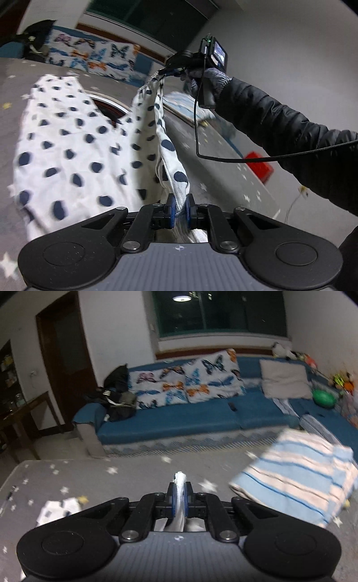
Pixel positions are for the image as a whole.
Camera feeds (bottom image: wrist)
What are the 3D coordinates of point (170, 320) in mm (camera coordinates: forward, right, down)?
(1822, -100, -1737)

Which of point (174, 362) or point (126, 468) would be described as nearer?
point (126, 468)

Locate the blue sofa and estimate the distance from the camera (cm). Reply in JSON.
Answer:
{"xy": [170, 423], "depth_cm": 122.5}

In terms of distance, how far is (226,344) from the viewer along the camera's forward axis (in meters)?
1.83

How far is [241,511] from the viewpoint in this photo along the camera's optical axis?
2.82 inches

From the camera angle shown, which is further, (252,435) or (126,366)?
(126,366)

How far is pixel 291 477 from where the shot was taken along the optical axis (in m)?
0.23

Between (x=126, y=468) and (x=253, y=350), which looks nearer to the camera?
(x=126, y=468)

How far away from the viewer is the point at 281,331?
5.467 feet

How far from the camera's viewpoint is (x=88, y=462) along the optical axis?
1.402 feet

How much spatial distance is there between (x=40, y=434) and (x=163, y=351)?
2543 millimetres

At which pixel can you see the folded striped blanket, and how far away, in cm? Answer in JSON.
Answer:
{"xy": [297, 477], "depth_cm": 22.6}

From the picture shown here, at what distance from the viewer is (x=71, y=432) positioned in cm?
218.3

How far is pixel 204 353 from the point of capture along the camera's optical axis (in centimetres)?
179.0

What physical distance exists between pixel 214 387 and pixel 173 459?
4.299 ft

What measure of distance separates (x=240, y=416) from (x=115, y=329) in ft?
5.19

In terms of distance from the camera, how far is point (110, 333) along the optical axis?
4.661ft

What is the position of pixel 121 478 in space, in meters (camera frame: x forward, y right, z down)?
(0.362, -0.129, 0.073)

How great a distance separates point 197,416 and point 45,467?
3.523 ft
